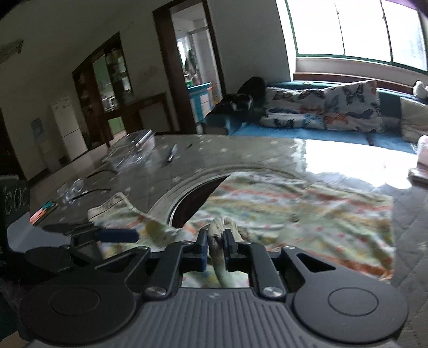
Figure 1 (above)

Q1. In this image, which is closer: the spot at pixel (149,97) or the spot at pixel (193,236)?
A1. the spot at pixel (193,236)

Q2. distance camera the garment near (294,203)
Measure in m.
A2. 0.320 metres

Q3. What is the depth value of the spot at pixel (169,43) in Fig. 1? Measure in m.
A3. 2.214 metres

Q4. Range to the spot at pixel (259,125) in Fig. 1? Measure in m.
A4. 1.736 metres

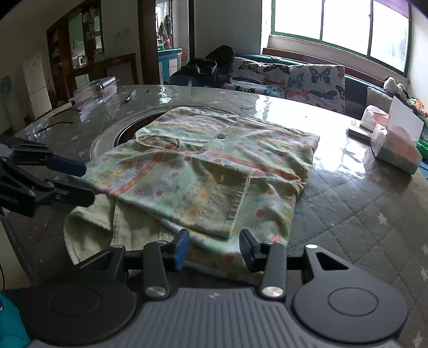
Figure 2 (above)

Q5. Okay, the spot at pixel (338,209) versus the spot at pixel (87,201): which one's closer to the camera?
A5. the spot at pixel (87,201)

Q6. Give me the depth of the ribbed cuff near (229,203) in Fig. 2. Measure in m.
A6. 0.218 metres

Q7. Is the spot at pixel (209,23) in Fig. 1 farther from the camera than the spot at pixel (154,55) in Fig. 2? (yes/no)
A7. no

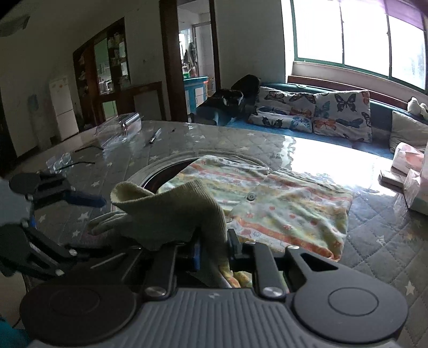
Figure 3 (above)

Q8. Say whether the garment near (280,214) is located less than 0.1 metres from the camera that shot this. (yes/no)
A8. no

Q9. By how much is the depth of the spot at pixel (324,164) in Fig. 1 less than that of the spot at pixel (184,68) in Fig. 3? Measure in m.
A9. 3.140 metres

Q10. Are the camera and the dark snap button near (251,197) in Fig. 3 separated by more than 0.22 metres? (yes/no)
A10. yes

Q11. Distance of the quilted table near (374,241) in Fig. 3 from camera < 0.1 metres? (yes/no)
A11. no

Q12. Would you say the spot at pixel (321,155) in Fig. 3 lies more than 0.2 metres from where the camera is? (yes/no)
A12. yes

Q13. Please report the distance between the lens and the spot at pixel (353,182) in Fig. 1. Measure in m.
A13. 0.327 metres

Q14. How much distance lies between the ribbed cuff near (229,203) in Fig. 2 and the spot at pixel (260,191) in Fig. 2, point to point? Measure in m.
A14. 0.039 metres

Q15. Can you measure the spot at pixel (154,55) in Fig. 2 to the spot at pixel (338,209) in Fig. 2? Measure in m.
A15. 3.055 metres

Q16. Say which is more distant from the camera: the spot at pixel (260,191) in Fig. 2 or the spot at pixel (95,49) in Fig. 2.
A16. the spot at pixel (95,49) in Fig. 2

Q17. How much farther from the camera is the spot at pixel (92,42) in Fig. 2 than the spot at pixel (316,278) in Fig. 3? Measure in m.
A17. 2.282 metres

